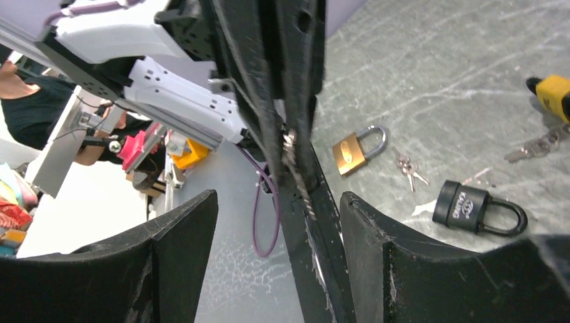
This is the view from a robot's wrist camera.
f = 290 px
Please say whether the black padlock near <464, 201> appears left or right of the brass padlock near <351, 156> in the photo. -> right
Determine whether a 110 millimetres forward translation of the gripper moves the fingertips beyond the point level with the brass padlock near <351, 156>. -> No.
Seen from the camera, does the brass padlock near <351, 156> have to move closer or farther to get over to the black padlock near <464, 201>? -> closer
